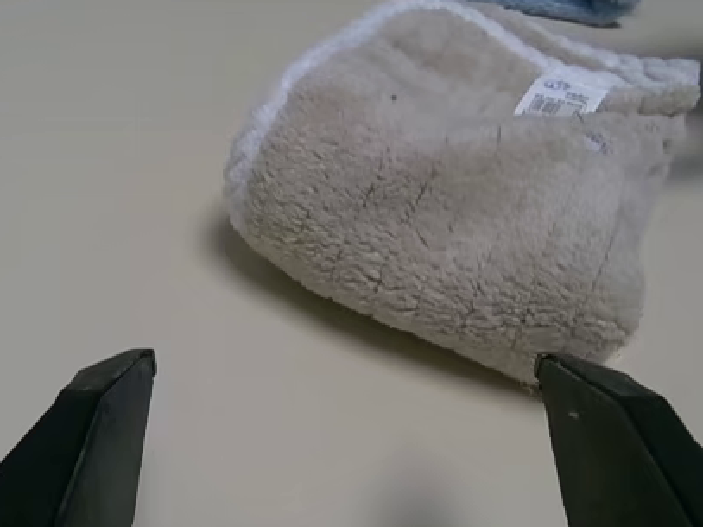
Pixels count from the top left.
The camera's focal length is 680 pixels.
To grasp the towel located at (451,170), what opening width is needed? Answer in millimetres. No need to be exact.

120 mm

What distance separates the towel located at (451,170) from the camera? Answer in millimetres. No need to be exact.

197 mm

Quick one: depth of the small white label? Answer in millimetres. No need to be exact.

253 mm

